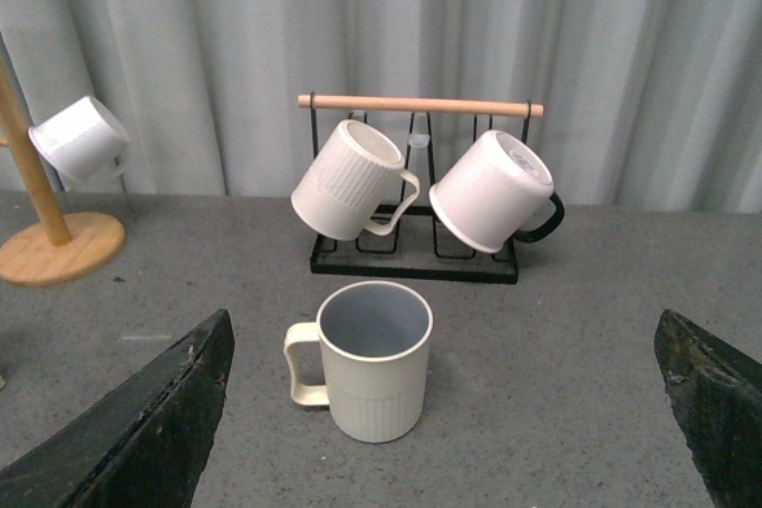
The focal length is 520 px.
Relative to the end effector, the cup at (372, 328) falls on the left.
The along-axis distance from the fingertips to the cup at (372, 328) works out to 25 cm.
